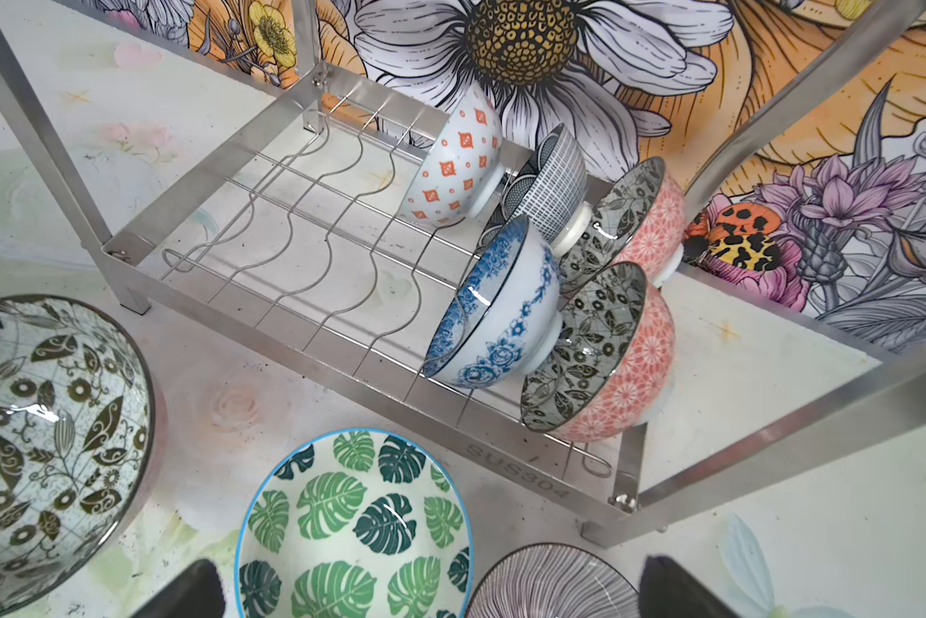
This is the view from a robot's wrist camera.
> What's the range from the camera to the blue-white floral bowl at (500, 324)? Answer in centimeters. Round it.
23 centimeters
> gripper to the leaf-patterned bowl at (356, 542): go left or go right?
left
> Check: the blue-white floral bowl at (500, 324) lies to the left of the end effector?
no
> depth from camera for the leaf-patterned bowl at (356, 542)
Answer in centimeters. Round it.
27 centimeters
